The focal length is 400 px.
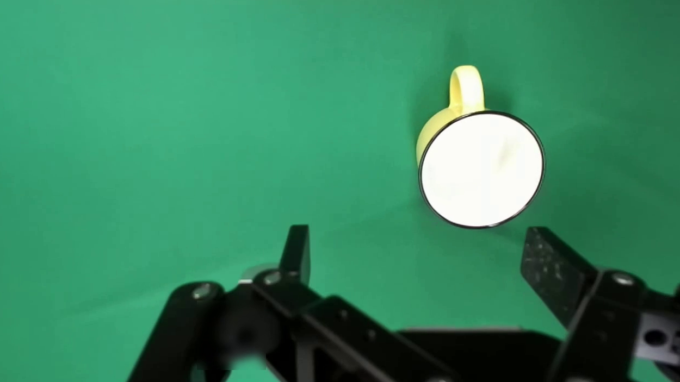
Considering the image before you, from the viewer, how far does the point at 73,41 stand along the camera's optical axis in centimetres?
38.4

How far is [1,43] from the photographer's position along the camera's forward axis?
39.0 cm

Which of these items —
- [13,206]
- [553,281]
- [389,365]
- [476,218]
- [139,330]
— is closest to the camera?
[389,365]

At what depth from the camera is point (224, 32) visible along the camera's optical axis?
37.1cm

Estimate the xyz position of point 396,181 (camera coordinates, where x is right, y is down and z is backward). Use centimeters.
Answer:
(5.8, -1.0, -40.7)

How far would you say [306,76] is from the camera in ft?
1.241

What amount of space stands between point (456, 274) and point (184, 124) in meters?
0.330

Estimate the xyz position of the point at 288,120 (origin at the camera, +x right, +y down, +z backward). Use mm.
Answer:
(-51, -70, -395)

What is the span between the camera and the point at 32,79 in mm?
400

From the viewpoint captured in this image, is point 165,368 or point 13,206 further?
point 13,206

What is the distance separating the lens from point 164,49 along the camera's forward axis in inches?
14.98

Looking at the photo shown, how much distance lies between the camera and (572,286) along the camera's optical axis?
0.126 metres

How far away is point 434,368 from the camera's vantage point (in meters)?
0.072

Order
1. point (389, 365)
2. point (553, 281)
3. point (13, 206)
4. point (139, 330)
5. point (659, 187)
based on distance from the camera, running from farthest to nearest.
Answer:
point (139, 330) → point (13, 206) → point (659, 187) → point (553, 281) → point (389, 365)

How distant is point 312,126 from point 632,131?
0.989ft

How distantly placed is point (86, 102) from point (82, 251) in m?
0.178

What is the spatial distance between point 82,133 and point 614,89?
519mm

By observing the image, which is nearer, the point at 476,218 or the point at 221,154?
the point at 476,218

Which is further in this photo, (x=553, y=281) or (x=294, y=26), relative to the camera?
(x=294, y=26)

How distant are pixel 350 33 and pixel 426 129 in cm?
11.1

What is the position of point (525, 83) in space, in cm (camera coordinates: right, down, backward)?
(17.0, -9.8, -36.5)

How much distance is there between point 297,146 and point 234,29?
12.3 centimetres

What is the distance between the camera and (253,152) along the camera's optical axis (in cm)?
40.9
